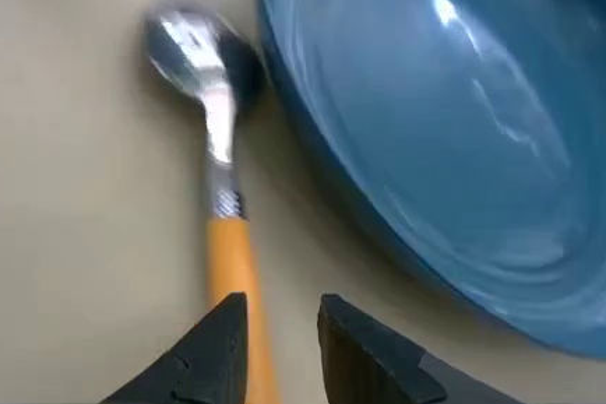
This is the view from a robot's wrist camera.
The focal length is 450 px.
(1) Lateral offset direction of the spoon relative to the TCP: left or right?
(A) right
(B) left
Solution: B
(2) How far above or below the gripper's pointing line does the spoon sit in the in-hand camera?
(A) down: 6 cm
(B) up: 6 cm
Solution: B
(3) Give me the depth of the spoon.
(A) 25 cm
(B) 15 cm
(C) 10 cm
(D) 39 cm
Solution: B
